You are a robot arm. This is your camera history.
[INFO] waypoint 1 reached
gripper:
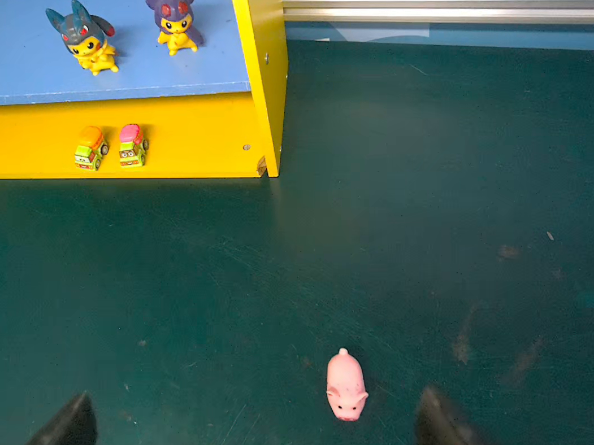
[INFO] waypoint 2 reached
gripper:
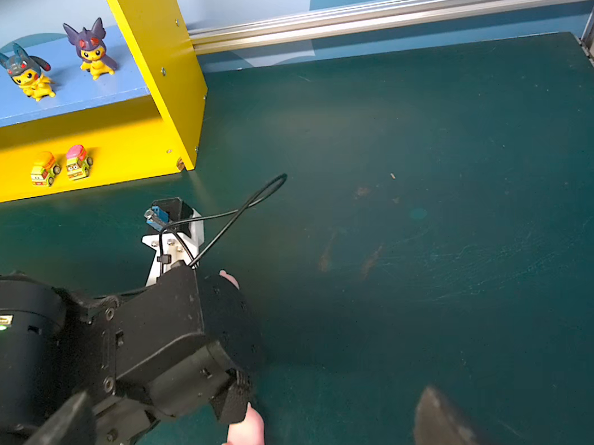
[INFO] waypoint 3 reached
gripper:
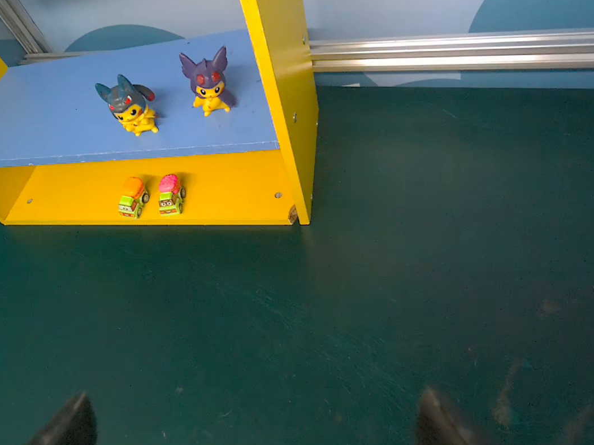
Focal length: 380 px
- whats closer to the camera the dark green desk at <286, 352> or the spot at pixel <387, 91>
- the dark green desk at <286, 352>
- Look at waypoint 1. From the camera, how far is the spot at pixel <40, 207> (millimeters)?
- about 471 mm
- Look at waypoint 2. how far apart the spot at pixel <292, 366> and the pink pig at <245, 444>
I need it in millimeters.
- about 80 mm
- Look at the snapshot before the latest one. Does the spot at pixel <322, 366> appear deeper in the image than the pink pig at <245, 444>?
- yes
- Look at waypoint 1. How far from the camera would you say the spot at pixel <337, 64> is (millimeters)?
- about 563 mm
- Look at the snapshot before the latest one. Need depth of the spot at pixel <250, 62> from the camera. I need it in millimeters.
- about 693 mm
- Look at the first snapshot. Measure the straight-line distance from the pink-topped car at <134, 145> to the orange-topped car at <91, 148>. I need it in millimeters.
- about 61 mm
